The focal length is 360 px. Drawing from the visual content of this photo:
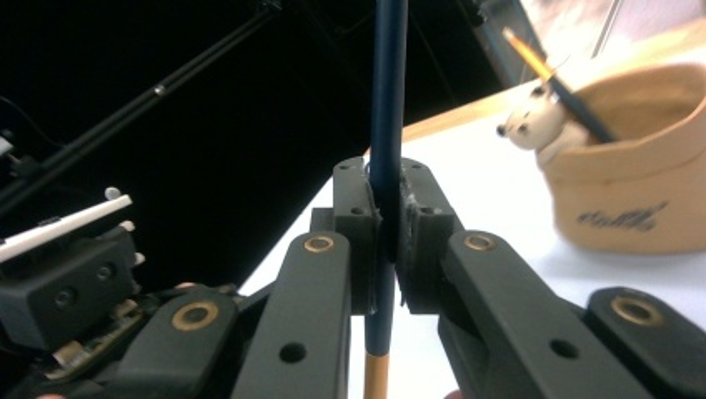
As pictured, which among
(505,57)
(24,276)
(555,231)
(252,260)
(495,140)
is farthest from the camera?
(505,57)

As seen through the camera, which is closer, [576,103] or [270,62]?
[576,103]

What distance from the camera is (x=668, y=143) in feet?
0.489

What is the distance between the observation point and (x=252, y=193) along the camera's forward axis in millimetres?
1246

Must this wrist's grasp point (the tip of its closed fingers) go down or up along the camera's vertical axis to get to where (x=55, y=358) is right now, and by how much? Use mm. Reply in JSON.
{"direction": "down", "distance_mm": 56}

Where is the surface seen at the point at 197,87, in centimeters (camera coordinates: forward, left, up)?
(117.2, 50.4, 36.4)

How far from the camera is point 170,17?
113.2 cm

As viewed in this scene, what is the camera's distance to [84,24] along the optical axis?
1008 millimetres

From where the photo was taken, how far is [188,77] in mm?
1153

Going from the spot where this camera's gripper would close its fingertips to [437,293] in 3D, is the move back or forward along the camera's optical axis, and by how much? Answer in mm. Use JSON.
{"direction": "back", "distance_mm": 30}

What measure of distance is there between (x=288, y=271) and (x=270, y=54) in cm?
142.7

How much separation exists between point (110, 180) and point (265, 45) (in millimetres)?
704

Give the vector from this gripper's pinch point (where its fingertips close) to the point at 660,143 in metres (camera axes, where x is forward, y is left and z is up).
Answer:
(0.037, -0.120, 0.030)

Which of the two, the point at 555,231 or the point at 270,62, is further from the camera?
the point at 270,62

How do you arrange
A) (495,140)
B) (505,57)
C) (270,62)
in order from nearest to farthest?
1. (495,140)
2. (270,62)
3. (505,57)

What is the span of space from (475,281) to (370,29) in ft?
4.850

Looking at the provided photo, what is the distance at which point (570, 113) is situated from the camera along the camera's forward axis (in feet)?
0.678

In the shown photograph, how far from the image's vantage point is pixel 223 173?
1.199m

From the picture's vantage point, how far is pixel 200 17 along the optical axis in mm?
1183

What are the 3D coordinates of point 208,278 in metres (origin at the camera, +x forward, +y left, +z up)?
(1.157, 0.460, -0.255)

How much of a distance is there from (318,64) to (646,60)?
122.8 cm

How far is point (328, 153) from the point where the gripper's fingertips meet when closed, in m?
1.361

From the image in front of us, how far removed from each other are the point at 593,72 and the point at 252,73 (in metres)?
1.140

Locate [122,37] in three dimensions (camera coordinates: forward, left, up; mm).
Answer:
(1056, 677, 477)

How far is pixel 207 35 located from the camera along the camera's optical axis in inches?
46.98

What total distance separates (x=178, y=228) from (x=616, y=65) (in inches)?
43.88

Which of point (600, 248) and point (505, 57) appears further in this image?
point (505, 57)
